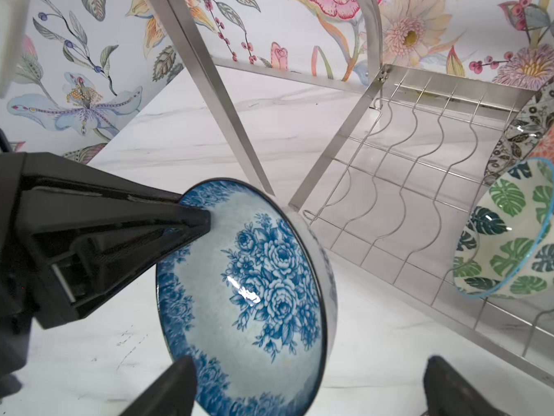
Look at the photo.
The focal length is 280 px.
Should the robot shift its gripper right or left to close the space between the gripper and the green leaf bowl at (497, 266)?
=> Right.
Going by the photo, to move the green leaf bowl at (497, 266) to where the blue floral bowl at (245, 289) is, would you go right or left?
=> Left.
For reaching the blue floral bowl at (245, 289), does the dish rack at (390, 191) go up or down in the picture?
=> Down.
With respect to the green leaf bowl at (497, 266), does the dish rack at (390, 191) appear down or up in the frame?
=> Up.
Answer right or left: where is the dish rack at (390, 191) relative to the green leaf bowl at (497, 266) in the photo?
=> Left.
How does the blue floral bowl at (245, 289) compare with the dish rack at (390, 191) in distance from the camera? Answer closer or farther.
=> Closer.
